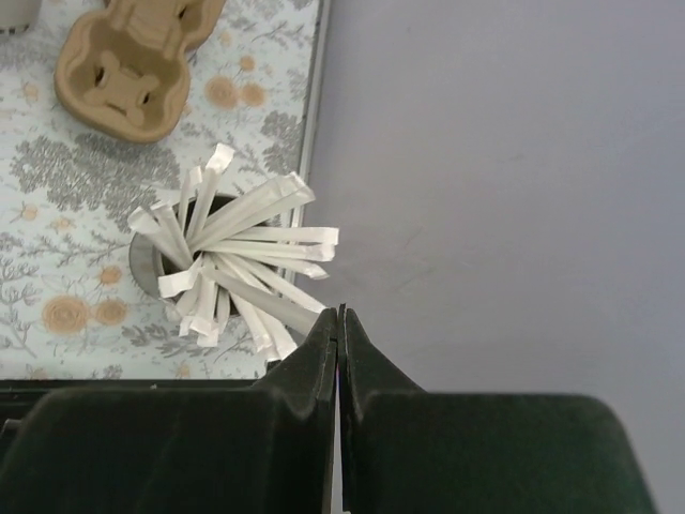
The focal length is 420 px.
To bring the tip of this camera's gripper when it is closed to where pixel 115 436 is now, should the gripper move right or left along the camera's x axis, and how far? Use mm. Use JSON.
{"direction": "left", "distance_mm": 16}

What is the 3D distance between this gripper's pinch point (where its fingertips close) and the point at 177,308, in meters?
0.180

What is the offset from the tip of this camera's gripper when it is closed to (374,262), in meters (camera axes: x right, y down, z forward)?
(0.036, -0.018, 0.317)

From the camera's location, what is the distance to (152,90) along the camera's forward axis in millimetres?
435

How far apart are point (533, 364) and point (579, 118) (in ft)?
0.587

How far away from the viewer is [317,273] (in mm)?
361

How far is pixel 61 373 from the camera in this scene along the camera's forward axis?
1.380ft

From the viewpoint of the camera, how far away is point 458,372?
354 millimetres

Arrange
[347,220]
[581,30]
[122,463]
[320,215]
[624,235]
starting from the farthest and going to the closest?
1. [320,215]
2. [347,220]
3. [581,30]
4. [624,235]
5. [122,463]

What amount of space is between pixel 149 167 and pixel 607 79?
43.6 centimetres

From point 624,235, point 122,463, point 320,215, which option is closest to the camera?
point 122,463

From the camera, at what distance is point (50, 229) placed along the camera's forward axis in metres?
0.414

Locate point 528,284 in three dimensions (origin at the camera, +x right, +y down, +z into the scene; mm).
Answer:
(137, 17, 311)

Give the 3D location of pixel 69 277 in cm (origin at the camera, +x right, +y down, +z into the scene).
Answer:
(-27.8, 1.6, 42.3)

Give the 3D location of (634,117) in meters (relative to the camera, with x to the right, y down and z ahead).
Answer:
(0.188, -0.093, 0.268)

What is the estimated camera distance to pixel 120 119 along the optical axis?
0.386 m

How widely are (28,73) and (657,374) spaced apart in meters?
0.567

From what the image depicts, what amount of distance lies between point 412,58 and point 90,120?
332 mm

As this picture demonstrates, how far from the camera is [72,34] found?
0.361 meters

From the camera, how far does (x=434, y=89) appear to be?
1.404ft

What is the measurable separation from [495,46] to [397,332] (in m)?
0.278

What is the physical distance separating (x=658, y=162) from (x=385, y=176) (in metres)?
0.264

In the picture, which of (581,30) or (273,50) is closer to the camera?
(581,30)

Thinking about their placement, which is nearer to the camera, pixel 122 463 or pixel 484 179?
pixel 122 463

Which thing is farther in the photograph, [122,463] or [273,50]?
[273,50]

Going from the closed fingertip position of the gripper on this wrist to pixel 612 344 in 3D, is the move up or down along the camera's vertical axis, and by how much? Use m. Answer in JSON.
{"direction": "down", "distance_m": 0.032}

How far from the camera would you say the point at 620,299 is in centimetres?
25.8
